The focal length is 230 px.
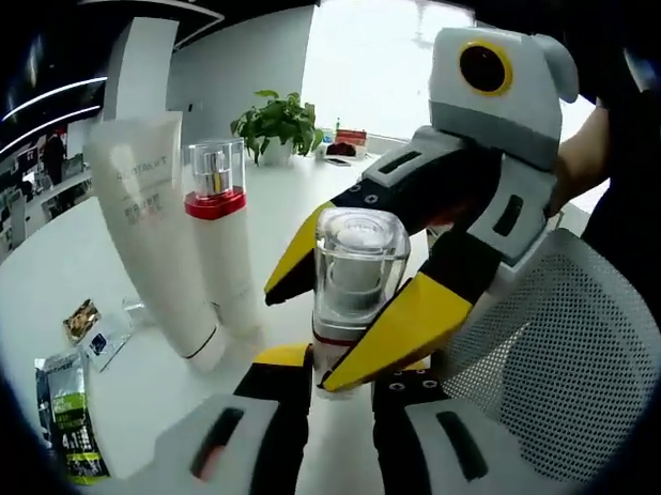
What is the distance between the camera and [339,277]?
68 millimetres

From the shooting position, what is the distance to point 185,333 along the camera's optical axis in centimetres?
12.2

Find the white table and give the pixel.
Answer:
[41, 280]

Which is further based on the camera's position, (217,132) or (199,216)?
(217,132)

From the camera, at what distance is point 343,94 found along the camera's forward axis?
78.26 inches

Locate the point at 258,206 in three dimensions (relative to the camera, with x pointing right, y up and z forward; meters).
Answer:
(-0.158, 0.088, 0.472)

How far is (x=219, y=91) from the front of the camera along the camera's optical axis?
7.184ft

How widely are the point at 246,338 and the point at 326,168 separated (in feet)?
2.77

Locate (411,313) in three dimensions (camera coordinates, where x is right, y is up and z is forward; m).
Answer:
(0.024, -0.019, 0.061)

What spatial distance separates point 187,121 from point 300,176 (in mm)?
3089

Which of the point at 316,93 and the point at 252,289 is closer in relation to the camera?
the point at 252,289

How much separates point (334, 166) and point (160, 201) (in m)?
0.97

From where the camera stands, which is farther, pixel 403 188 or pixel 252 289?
pixel 252 289

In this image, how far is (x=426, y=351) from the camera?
0.197ft

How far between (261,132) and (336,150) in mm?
662

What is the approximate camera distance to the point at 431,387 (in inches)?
2.62

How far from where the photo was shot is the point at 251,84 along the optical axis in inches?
82.51

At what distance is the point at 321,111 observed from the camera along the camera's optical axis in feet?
7.03
